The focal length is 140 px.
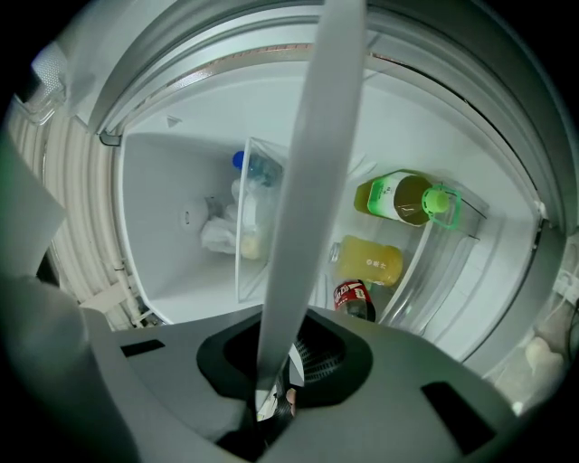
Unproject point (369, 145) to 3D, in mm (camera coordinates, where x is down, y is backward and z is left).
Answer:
(-145, -178, -129)

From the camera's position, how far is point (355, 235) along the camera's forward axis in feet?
1.657

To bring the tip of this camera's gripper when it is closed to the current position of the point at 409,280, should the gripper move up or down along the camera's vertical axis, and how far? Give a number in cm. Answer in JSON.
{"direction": "down", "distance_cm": 4.9}

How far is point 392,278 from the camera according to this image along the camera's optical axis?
0.264 metres

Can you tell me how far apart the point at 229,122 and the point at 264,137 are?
0.073 m

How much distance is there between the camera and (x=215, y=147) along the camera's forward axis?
29.8 cm

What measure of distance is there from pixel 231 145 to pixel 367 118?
29.3 cm

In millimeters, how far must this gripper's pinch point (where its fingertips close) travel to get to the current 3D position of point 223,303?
333

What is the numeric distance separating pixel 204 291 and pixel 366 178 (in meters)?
0.584

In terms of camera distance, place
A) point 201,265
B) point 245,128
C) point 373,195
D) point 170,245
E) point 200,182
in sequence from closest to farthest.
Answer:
point 245,128 < point 373,195 < point 170,245 < point 200,182 < point 201,265

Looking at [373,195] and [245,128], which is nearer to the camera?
[245,128]

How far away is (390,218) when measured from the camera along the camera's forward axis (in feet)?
0.749

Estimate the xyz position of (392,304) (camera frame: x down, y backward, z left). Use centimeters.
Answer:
(16.5, -26.2, -24.7)

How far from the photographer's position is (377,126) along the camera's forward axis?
125 millimetres

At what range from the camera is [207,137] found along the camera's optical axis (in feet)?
0.745

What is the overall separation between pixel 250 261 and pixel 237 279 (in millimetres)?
242

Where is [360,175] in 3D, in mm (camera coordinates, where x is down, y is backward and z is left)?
(-166, -338, -198)

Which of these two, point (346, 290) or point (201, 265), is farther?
point (201, 265)

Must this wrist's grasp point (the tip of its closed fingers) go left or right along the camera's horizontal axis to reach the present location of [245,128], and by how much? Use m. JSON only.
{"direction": "left", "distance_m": 0.069}

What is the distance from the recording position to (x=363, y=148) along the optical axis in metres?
0.194

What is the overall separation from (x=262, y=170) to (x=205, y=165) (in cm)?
20.4

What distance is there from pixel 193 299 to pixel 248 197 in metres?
0.333

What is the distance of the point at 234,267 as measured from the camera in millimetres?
517

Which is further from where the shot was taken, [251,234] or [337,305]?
[251,234]

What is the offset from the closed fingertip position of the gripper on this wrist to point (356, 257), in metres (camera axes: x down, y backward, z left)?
(-0.005, -0.172, -0.154)

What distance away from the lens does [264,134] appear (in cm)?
21.6

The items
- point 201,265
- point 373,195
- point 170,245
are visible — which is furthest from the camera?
point 201,265
